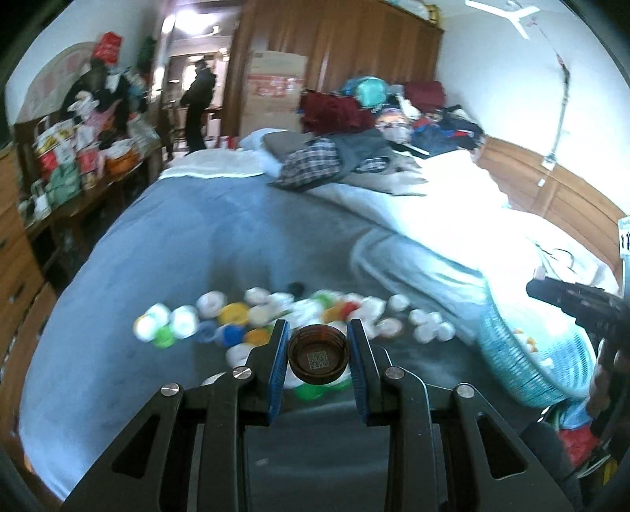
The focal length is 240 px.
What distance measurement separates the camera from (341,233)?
610mm

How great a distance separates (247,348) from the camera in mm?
271

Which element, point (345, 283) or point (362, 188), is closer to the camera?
point (345, 283)

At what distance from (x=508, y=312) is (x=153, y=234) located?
83.1 centimetres

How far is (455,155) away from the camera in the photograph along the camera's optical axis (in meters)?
1.287

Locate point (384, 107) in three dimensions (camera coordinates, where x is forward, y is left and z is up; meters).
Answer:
(1.565, -0.553, 1.266)

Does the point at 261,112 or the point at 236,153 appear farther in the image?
the point at 261,112

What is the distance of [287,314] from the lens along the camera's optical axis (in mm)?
320

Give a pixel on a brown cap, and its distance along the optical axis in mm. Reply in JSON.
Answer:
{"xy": [319, 357], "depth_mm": 109}

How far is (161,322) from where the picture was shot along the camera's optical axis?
260mm

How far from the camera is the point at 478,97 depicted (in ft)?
4.224

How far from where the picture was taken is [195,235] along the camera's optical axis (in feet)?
1.536

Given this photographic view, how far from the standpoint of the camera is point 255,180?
842mm

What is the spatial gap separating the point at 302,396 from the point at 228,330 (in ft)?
0.390

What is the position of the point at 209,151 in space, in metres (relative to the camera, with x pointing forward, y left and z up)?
(1.023, 0.526, 0.572)

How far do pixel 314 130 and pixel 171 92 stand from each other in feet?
7.011

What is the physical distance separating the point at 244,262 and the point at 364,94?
178.7 cm

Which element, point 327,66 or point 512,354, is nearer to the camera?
point 512,354
